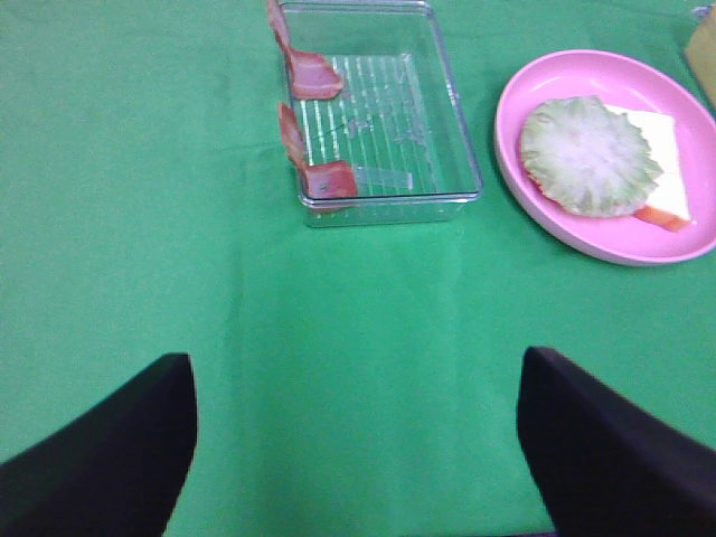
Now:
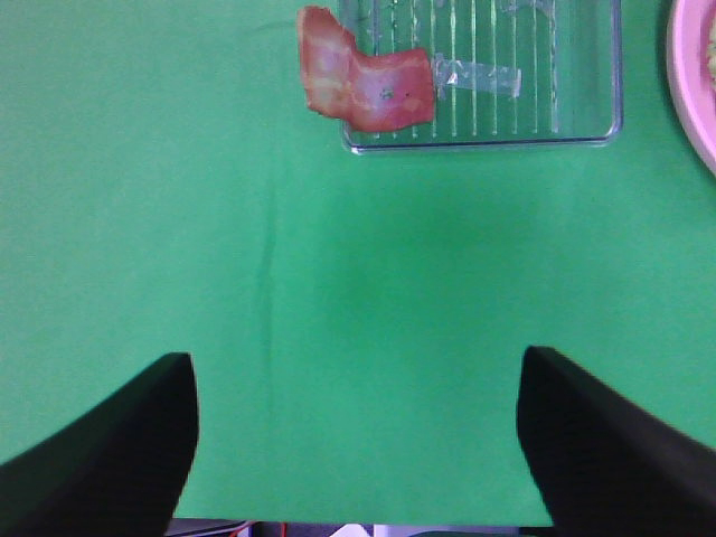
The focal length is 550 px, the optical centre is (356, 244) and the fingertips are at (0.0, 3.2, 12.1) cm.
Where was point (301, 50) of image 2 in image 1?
[281, 126]
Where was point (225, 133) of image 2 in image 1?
[201, 212]
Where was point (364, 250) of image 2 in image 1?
[313, 291]
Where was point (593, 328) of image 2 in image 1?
[493, 339]
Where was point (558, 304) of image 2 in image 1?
[464, 323]
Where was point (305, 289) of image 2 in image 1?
[269, 321]
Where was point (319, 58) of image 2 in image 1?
[290, 134]
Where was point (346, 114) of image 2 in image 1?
[304, 175]
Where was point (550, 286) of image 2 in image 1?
[456, 311]
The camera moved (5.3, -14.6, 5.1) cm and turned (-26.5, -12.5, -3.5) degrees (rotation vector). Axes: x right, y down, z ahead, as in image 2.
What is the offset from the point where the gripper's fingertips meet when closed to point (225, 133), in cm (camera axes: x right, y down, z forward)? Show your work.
Same point in image 1: (201, 212)
Lens distortion: small
Without the rotation = (201, 212) rotated by (26.5, 12.5, 3.5) degrees = (324, -72)
Disparity in y = -72 - 133 = -205 px
Pixels from centre = -72 - 244 = -316 px
Depth = (focal length * move down - pixels from centre * move ahead) / disparity = (550 * (-14.6) - (-316) * 5.1) / (-205) = (-8030 - (-1611.6)) / (-205) = -6418.4 / (-205) = 31.3 cm
Right of the camera = (x - centre x) * depth / focal length = (225 - 356) * 31.3 / 550 = -7.5 cm
Down from the camera = (y - centre y) * depth / focal length = (133 - 244) * 31.3 / 550 = -6.3 cm
Offset = (right, down, depth) - fingertips = (-7.5, -6.3, 31.3) - (0.0, 3.2, 12.1) = (-7.5, -9.5, 19.2) cm
Would the fingertips close on that exact spot? no
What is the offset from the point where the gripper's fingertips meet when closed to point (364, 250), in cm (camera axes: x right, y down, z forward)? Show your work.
Same point in image 1: (313, 291)
Lens distortion: small
Without the rotation = (313, 291) rotated by (26.5, 12.5, 3.5) degrees = (442, 25)
Disparity in y = 25 - 250 = -225 px
Pixels from centre = 25 - 244 = -219 px
Depth = (focal length * move down - pixels from centre * move ahead) / disparity = (550 * (-14.6) - (-219) * 5.1) / (-225) = (-8030 - (-1116.9)) / (-225) = -6913.1 / (-225) = 30.7 cm
Right of the camera = (x - centre x) * depth / focal length = (364 - 356) * 30.7 / 550 = 0.4 cm
Down from the camera = (y - centre y) * depth / focal length = (250 - 244) * 30.7 / 550 = 0.3 cm
Offset = (right, down, depth) - fingertips = (0.4, 0.3, 30.7) - (0.0, 3.2, 12.1) = (0.4, -2.9, 18.6) cm
Would the fingertips close on that exact spot? no
